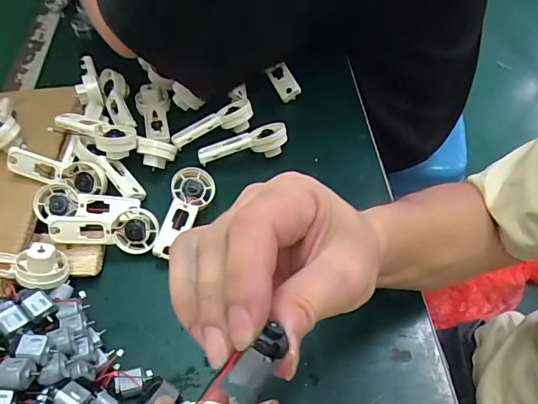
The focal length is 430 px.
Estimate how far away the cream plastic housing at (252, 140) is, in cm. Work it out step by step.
Opposite edges: (200, 163), (287, 135)
Real span ~ 9.6 cm
Span in the image = sqrt((287 - 200)**2 + (163 - 135)**2) = 91 px
Distance = focal length * real span / span in the image = 430 * 9.6 / 91 = 45.4 cm
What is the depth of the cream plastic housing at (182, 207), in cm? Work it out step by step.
Opposite edges: (193, 167), (167, 259)
Real span ~ 9.0 cm
Span in the image = sqrt((193 - 167)**2 + (259 - 167)**2) = 96 px
Distance = focal length * real span / span in the image = 430 * 9.0 / 96 = 40.3 cm
